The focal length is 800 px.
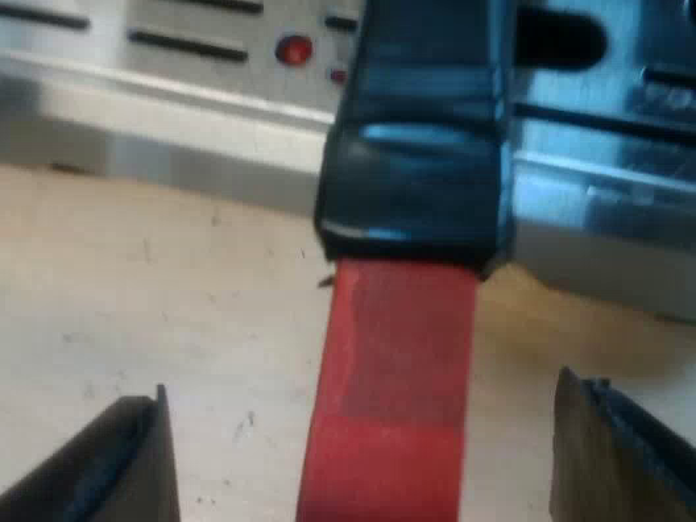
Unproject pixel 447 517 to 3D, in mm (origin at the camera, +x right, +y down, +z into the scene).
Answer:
(12, 32, 100)

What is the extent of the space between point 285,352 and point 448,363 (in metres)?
0.163

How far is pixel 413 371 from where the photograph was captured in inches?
4.15

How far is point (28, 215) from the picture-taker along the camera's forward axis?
28.9cm

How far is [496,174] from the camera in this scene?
107 millimetres

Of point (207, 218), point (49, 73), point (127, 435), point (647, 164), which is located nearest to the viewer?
point (127, 435)

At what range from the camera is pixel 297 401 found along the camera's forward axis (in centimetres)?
25.9

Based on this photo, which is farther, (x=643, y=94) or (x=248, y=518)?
(x=248, y=518)

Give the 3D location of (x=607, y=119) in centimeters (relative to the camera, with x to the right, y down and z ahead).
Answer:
(6.8, -3.7, 21.2)

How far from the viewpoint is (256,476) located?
255 millimetres

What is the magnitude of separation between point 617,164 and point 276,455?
13.5cm

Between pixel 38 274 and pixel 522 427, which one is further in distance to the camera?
pixel 38 274

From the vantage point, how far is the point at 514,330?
0.256 m

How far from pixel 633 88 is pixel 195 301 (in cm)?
15.1

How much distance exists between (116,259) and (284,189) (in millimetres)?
76

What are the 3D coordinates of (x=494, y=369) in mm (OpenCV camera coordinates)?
(47, 35, 254)

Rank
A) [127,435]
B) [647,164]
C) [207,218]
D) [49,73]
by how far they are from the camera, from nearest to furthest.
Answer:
[127,435] < [647,164] < [49,73] < [207,218]

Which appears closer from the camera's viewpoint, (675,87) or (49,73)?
(675,87)

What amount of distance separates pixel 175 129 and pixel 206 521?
0.398 feet

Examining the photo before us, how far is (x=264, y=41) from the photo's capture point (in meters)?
0.232

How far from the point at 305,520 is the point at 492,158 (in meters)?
0.053

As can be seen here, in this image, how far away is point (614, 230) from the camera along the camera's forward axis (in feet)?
0.683

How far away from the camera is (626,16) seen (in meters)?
0.219
